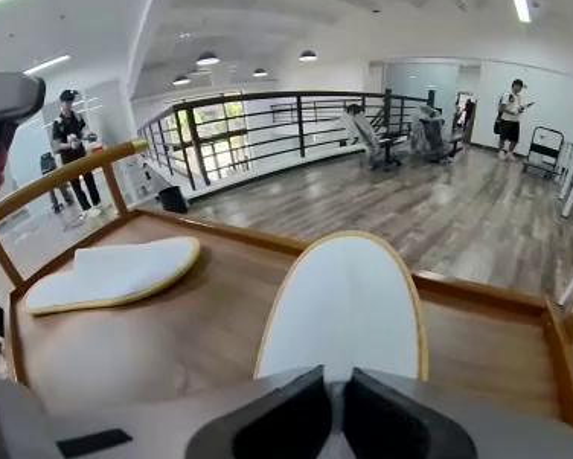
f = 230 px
Q: What is the depth value of the surface at 523,182? Tell me briefly.
A: Maybe 214 centimeters.
Q: I'm trying to figure out if the surface at 331,220 or the surface at 151,371 is closer to the camera. Which? Tell me briefly.
A: The surface at 151,371, it seems.
Q: which of the surface at 441,202 and the surface at 232,324 does the camera see from farther away
Tell me briefly.
A: Farther: the surface at 441,202
Q: If I'm looking through this camera, how far away is the surface at 425,130? Tell me briefly.
A: It's roughly 274 centimeters from the lens.
